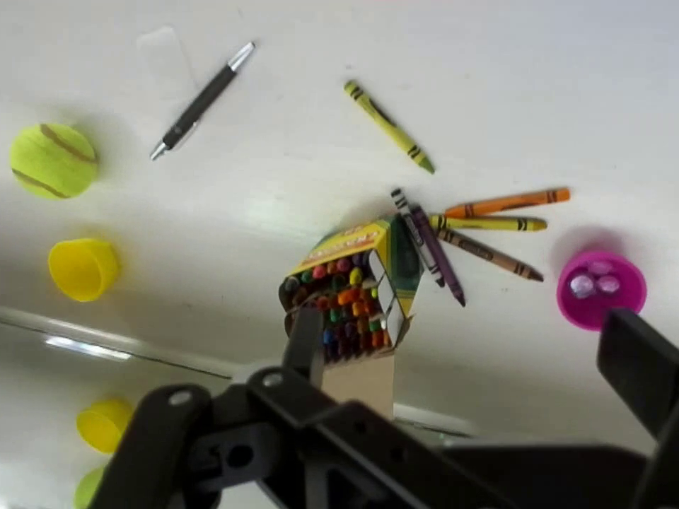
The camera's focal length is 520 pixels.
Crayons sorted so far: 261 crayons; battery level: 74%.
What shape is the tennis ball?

Round, like a sphere.

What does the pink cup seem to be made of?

The pink cup seems to be made of plastic.

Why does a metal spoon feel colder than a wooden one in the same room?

Metal conducts heat away from your hand faster than wood does.

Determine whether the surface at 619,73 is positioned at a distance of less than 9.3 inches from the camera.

No

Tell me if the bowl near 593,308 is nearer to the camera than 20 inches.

Yes

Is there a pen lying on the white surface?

Yes, there is.

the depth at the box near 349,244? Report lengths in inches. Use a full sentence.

Seen from the camera, the box near 349,244 lies at a depth of 14.5 inches.

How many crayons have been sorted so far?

261 crayons

